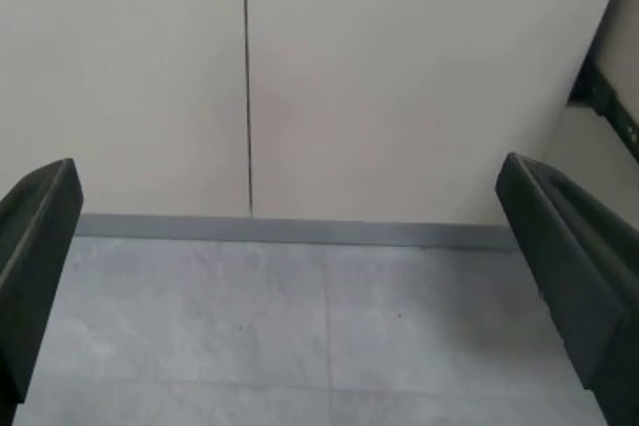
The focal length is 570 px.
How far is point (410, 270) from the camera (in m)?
0.990
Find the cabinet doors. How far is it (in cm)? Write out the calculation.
Location: (253, 37)
Edges: (249, 51), (585, 51)
Size in the image = 585 - 249 = 336 px
Real size: about 41.4 cm
Depth = focal length * real size / size in the image = 570 * 41.4 / 336 = 70.2 cm
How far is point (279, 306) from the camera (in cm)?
94.1
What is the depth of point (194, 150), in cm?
84.0
